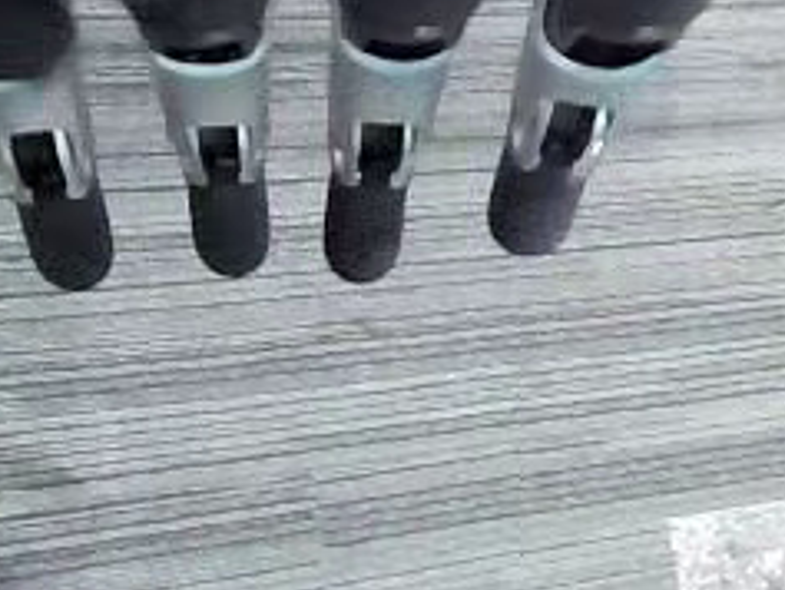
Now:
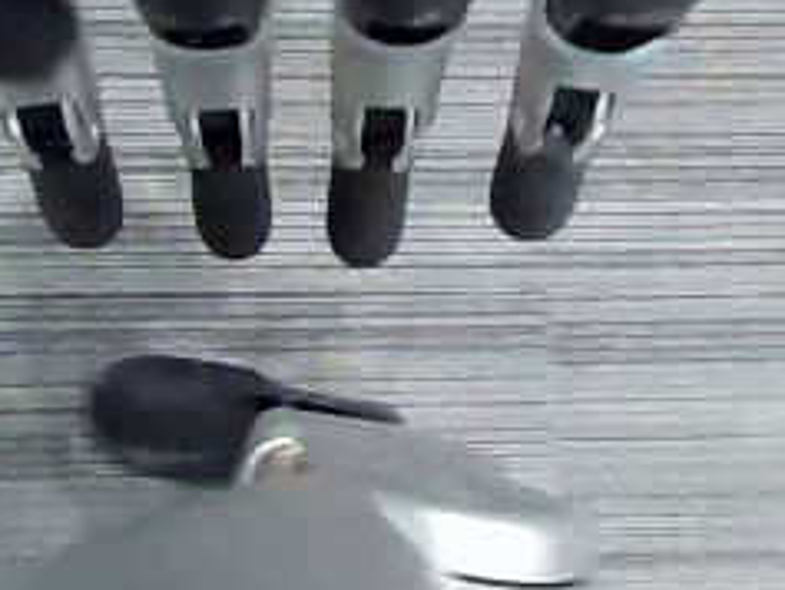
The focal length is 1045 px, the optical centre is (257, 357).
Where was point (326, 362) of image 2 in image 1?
[93, 580]
